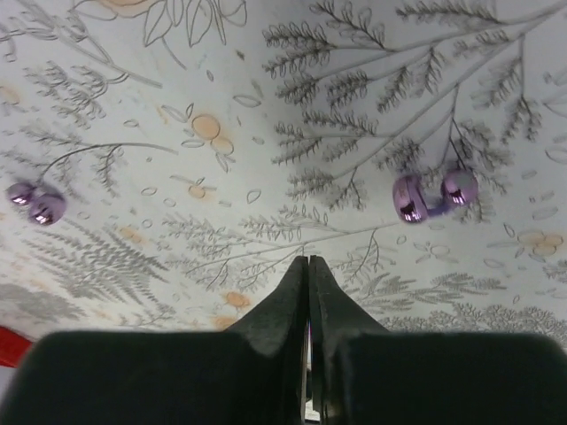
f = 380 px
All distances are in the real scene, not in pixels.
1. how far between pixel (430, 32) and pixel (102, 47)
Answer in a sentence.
In the real scene, pixel (430, 32) and pixel (102, 47) are separated by 11.1 centimeters, point to point.
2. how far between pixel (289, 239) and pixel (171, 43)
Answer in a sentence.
In the real scene, pixel (289, 239) and pixel (171, 43) are separated by 10.3 centimeters, point to point.
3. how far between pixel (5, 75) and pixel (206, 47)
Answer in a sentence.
In the real scene, pixel (5, 75) and pixel (206, 47) are separated by 9.7 centimeters, point to point.
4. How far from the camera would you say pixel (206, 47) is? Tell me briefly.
The distance between the lens and pixel (206, 47) is 12.8 centimeters.
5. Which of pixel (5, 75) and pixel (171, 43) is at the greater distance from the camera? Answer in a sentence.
Between pixel (5, 75) and pixel (171, 43), the object deeper in the scene is pixel (5, 75).
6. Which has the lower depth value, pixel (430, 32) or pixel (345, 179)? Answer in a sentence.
Checking pixel (430, 32) against pixel (345, 179), the one with less depth is pixel (430, 32).
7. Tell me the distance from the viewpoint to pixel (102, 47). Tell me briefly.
Pixel (102, 47) has a depth from the camera of 14.0 centimeters.
